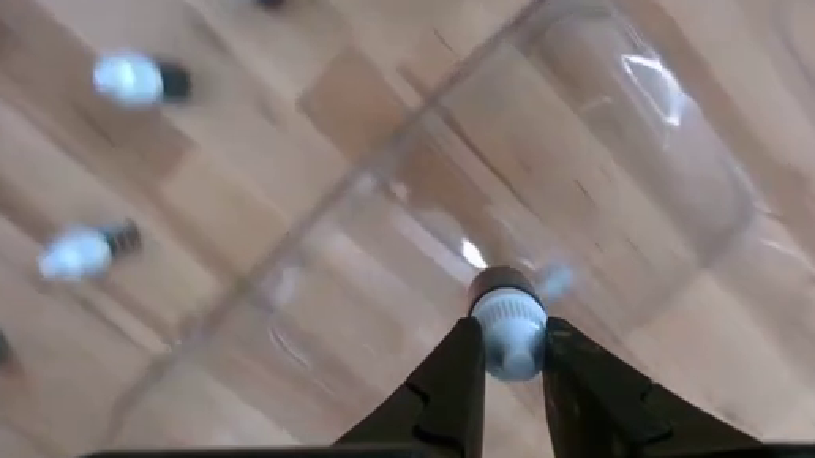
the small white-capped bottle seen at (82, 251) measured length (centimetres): 4
